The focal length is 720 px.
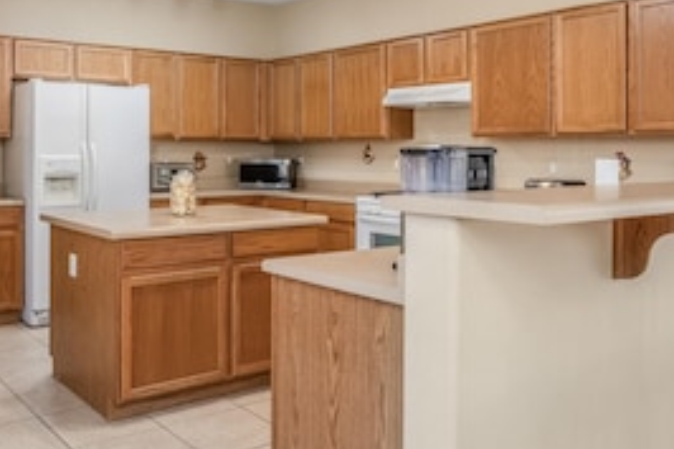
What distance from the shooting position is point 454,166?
2.34 meters

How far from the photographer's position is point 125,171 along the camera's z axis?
537cm

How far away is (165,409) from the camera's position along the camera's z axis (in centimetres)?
357

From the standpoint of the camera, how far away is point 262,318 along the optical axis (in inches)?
153

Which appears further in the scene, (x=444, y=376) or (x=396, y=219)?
(x=396, y=219)

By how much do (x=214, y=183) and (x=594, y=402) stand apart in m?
5.00

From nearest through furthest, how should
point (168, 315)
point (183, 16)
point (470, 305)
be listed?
point (470, 305) → point (168, 315) → point (183, 16)

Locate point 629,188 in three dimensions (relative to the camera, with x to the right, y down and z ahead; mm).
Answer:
(959, -131, 2529)

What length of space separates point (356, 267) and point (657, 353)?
3.31 feet

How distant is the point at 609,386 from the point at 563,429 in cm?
25

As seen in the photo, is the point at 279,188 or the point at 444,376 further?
the point at 279,188

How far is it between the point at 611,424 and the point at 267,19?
216 inches

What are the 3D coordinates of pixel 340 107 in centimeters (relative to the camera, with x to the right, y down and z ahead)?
(0, -103, 618)

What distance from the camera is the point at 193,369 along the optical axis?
3.61 metres

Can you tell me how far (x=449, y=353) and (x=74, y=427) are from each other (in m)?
2.22

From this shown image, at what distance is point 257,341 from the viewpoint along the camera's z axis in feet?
12.7

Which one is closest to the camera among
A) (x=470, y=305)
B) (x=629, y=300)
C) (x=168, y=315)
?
(x=470, y=305)

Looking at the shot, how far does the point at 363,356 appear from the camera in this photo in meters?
2.14

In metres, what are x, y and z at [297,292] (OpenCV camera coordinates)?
(-0.14, 0.21, 2.36)

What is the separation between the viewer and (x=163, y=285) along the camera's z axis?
11.2ft

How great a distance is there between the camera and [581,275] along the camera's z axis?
2.15 meters

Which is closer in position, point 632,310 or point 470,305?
point 470,305

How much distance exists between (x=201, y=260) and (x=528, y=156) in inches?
104
